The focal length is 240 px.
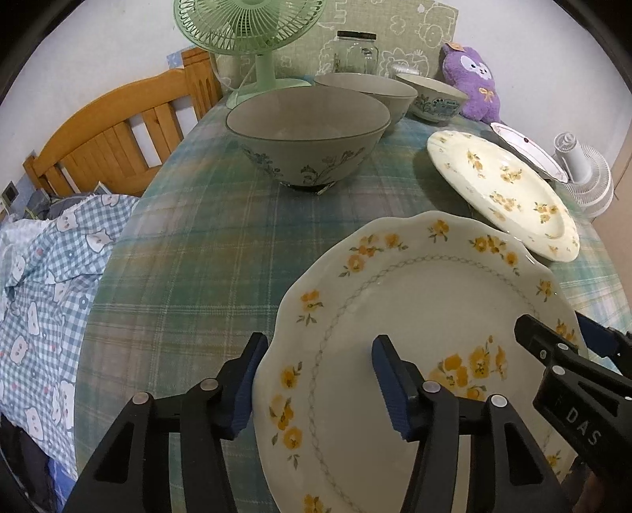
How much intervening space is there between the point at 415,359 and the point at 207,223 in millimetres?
182

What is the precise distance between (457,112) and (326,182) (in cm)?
29.7

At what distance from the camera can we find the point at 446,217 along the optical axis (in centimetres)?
13.9

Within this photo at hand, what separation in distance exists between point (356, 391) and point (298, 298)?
54mm

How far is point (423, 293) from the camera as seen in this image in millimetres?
137

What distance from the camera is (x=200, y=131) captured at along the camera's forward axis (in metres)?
0.294

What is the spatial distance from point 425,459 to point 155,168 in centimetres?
84.2

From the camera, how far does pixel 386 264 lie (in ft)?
0.448

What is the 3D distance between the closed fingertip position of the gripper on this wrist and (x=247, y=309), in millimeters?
49

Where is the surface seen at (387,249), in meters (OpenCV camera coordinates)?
(0.040, -0.015, 0.136)

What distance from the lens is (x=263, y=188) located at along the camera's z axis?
207 millimetres

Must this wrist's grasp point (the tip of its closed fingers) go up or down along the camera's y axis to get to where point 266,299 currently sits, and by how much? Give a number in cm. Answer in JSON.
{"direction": "up", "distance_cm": 2.0}

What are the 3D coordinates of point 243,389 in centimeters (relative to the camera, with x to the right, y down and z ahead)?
(-2.8, 4.2, 7.9)

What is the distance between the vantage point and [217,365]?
126 mm

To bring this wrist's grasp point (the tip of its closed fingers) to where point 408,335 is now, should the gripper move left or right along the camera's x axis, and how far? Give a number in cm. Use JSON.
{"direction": "right", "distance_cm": 5.0}

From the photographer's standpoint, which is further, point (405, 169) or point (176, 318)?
point (405, 169)

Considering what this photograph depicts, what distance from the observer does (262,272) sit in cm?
16.0

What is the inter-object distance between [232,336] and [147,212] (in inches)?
6.65

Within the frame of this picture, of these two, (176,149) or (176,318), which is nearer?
(176,318)

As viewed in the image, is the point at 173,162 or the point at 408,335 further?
the point at 173,162

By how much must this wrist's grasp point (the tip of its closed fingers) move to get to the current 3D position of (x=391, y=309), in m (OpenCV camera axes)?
(0.041, -0.016, 0.001)

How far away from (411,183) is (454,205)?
0.047 metres

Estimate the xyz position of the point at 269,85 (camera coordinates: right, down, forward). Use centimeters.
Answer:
(-9.1, -35.1, 34.1)

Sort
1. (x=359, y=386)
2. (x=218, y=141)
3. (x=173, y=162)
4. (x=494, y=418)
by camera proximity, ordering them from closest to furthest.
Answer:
(x=494, y=418) < (x=359, y=386) < (x=173, y=162) < (x=218, y=141)

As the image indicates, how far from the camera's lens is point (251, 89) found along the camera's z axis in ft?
1.136

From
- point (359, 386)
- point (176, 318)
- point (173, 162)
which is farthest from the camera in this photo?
point (173, 162)

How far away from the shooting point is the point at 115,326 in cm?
13.3
